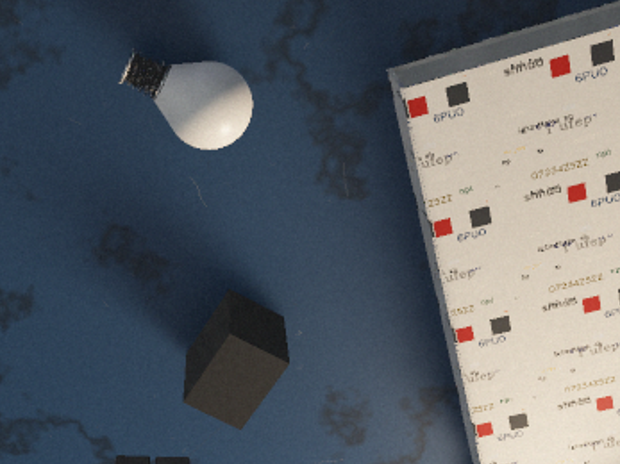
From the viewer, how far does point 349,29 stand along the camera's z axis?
14.86 inches

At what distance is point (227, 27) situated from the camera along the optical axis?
372mm

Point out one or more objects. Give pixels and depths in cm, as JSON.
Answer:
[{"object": "block", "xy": [234, 359], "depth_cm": 39.1}, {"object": "bulb", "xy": [195, 99], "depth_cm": 34.8}]

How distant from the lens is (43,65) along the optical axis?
0.37 meters

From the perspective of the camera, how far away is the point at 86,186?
1.295 feet
